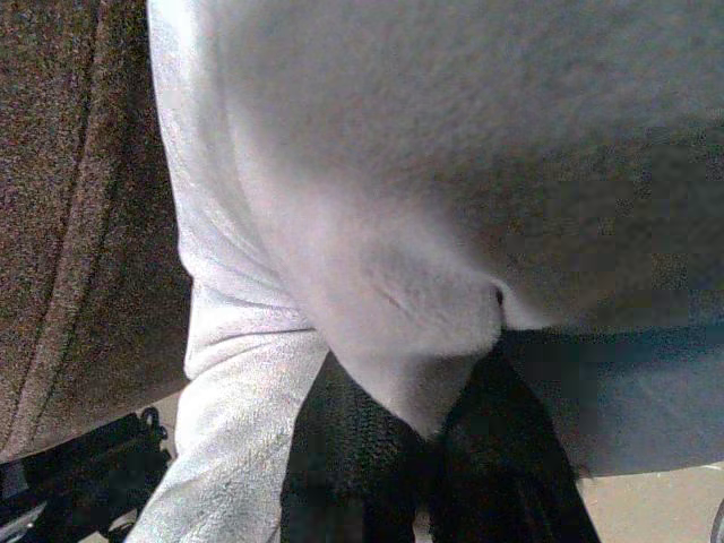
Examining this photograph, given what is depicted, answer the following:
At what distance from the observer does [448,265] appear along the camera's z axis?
0.056 metres

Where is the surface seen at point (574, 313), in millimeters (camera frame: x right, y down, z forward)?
(28, 5, 63)

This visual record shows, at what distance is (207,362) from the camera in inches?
4.53

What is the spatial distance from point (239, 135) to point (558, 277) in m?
0.045

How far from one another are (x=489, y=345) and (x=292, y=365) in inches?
2.23

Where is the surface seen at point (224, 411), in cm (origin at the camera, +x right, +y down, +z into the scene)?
(-3.2, 3.1, 10.4)

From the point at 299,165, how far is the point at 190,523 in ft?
0.224

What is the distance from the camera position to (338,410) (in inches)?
2.44

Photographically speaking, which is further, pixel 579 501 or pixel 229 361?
pixel 229 361

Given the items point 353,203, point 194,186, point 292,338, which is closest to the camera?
point 353,203

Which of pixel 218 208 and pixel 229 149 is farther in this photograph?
pixel 218 208

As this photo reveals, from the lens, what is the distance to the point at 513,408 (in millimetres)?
63

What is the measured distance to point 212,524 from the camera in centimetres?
8.2

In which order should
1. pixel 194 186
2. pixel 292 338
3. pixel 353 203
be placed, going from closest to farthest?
pixel 353 203 → pixel 194 186 → pixel 292 338

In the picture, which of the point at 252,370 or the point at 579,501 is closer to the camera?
the point at 579,501

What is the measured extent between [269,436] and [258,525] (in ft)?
0.056

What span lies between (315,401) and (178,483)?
0.050 m

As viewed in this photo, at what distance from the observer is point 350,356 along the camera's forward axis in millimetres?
62

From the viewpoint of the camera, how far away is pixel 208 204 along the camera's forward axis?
0.089m

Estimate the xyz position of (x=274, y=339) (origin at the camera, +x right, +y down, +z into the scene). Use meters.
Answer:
(-0.022, 0.016, 0.112)

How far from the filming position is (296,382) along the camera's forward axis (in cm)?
10.2

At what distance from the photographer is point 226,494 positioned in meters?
0.087
